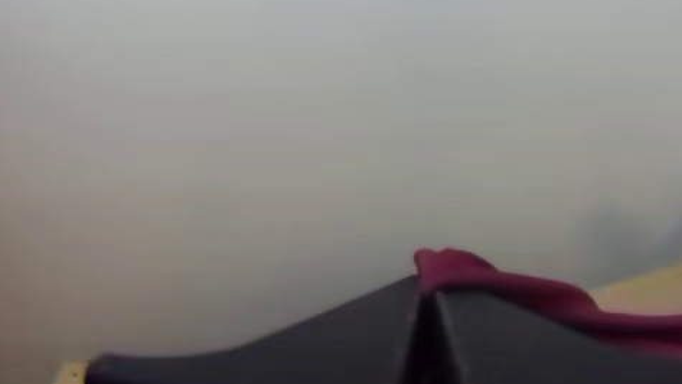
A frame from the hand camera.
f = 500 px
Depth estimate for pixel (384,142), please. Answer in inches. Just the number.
27.1
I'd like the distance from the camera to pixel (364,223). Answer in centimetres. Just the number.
71.1
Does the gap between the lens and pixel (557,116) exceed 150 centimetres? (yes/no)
No
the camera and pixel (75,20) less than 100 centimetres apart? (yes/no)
Yes
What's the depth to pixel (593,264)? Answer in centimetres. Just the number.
79.4
